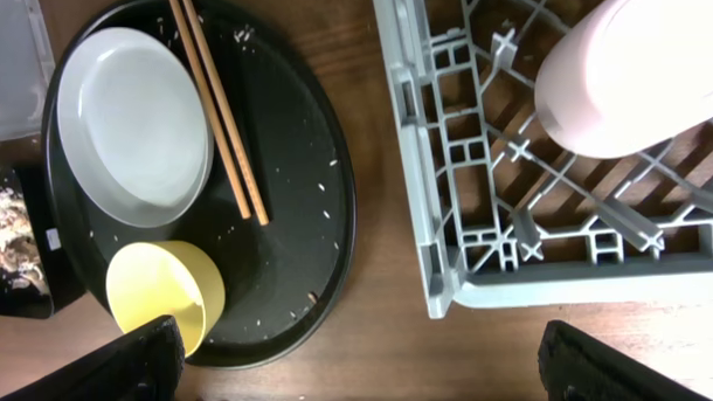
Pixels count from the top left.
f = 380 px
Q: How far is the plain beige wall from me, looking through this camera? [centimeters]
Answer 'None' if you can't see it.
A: None
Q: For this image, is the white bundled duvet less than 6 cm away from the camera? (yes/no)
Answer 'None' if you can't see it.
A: None
